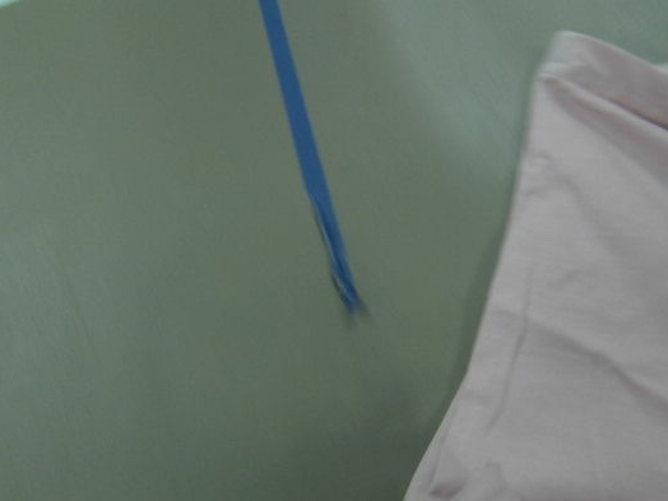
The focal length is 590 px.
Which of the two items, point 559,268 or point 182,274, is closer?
point 559,268

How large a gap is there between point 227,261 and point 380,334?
8.2 centimetres

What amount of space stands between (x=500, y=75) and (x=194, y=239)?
164 millimetres

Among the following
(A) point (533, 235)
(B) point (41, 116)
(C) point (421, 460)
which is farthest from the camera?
(B) point (41, 116)

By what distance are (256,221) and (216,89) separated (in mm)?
93

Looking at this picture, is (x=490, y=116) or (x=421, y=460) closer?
(x=421, y=460)

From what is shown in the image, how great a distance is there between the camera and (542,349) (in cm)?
21.9

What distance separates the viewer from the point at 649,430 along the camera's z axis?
0.20 metres

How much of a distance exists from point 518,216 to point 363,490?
124 millimetres

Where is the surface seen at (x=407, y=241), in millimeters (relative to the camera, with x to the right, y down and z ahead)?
(31, -4, 252)

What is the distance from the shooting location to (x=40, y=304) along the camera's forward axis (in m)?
0.30

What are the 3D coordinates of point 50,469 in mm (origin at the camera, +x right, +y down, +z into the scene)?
(-120, 93, 255)

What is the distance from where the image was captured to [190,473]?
0.775ft

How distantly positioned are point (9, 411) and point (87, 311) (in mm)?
54

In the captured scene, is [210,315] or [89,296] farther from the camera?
[89,296]

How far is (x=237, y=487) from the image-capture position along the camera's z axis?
22.8 cm

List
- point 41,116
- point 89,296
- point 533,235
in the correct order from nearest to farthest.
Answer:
point 533,235
point 89,296
point 41,116

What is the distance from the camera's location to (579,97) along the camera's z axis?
259mm

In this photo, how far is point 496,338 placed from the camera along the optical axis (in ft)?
0.73

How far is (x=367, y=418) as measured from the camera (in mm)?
225

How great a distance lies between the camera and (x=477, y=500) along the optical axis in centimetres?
17.4

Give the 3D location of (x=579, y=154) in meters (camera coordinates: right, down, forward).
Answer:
(0.104, -0.041, 0.247)

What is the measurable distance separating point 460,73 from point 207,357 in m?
0.18
